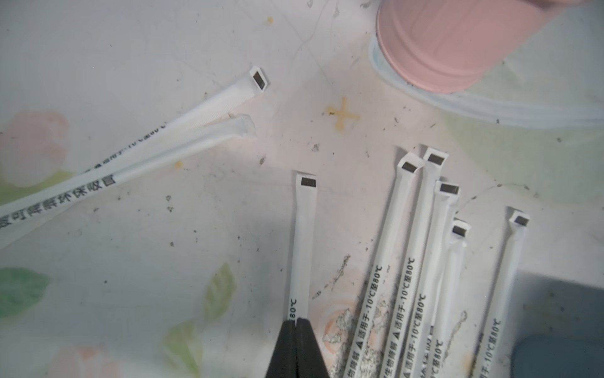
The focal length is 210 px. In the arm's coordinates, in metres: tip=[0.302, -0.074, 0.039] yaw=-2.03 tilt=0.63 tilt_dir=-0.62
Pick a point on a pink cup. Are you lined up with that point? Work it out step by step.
Pink cup: pixel (445, 41)
Where the gripper would land if lowered straight down: (289, 301)
Gap right in the picture ≈ 0.085 m
Gap up in the picture ≈ 0.136 m
Picture right, in the arm's axes = (cos(yaw), sin(yaw)) = (cos(-2.03), sin(-2.03)) = (-0.443, -0.896)
Picture up, in the arm's axes = (-sin(yaw), cos(yaw)) = (0.896, -0.443)
Move = gap right · picture right + gap up · picture up = 0.085 · (-0.443, -0.896) + 0.136 · (0.896, -0.443) = (0.084, -0.136) m
New position = tip + move = (0.302, -0.074) + (0.084, -0.136) = (0.386, -0.210) m
Distance to move = √(0.084² + (-0.136)²) = 0.160 m
Lined up (within 0.02 m)? 0.160 ≥ 0.02, so no
